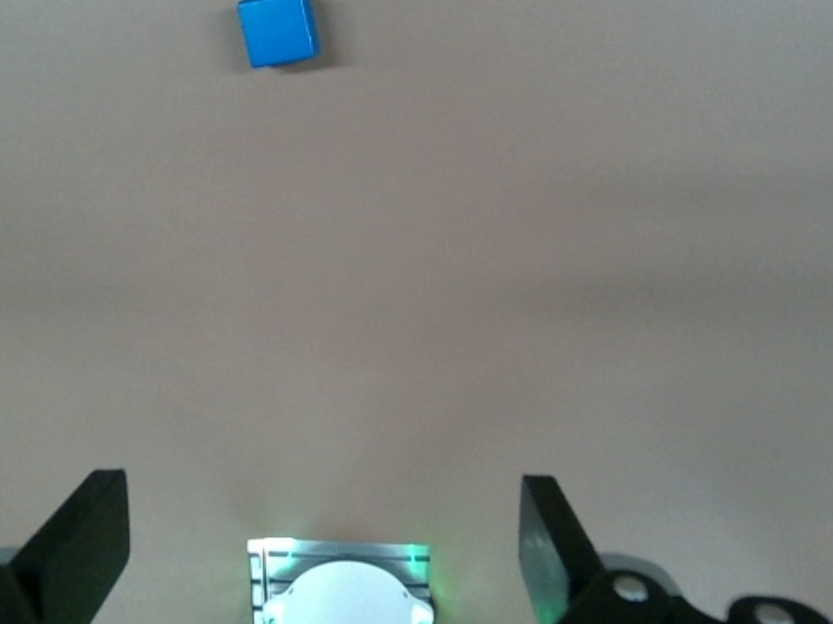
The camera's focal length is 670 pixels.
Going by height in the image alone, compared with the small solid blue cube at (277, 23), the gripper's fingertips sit lower.
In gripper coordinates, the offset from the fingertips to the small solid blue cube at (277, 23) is 6 cm left, 19 cm up and 36 cm forward.
